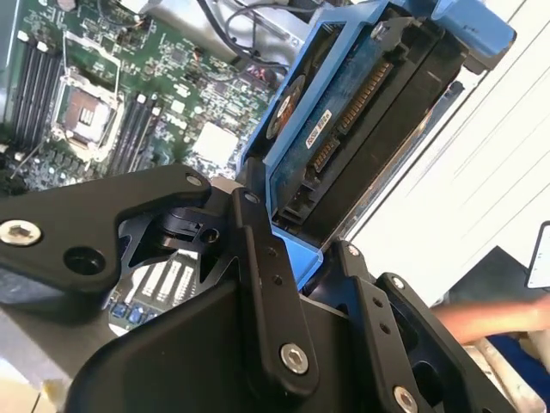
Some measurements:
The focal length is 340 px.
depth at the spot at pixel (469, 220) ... 20 in
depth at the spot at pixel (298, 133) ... 6 in
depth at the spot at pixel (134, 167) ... 18 in
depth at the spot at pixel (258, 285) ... 3 in
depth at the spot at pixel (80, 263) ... 3 in
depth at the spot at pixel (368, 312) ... 3 in
